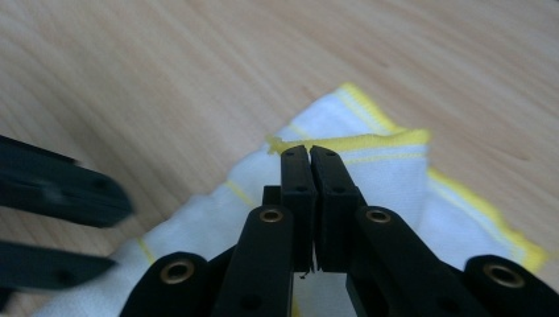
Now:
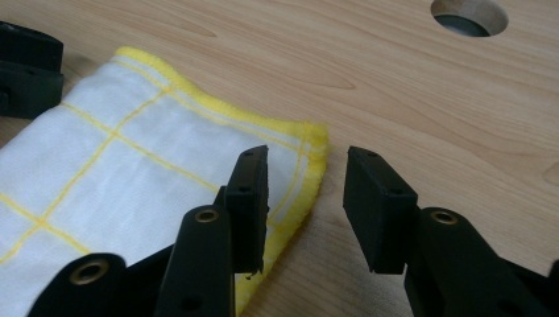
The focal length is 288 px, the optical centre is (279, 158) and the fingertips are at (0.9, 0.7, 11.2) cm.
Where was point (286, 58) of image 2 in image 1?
[459, 110]
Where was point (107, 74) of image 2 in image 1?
[322, 106]
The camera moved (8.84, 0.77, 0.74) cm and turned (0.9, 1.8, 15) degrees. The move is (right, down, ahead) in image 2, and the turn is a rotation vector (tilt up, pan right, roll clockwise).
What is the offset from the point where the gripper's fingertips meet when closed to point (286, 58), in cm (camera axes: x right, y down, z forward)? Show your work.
Same point in image 1: (459, 110)
Lens distortion: small
Corrected for the turn = (459, 110) rotated by (-0.9, -1.8, -15) degrees = (429, 73)
Parallax in x = 429 - 286 = 143 px
Pixels from centre = 429 - 279 = 150 px
Depth = (focal length * move right - pixels from centre * move ahead) / parallax = (288 * 8.84 - 150 * 0.74) / 143 = (2545.92 - 111) / 143 = 2434.92 / 143 = 17.0 cm
Right of the camera = (x - centre x) * depth / focal length = (286 - 279) * 17.0 / 288 = 0.4 cm
Down from the camera = (y - centre y) * depth / focal length = (58 - 158) * 17.0 / 288 = -5.9 cm
From the fingertips = (right, down, depth) - fingertips = (0.4, -5.9, 17.0) - (0.9, 0.7, 11.2) = (-0.5, -6.6, 5.8) cm
Would the fingertips close on that exact spot? no
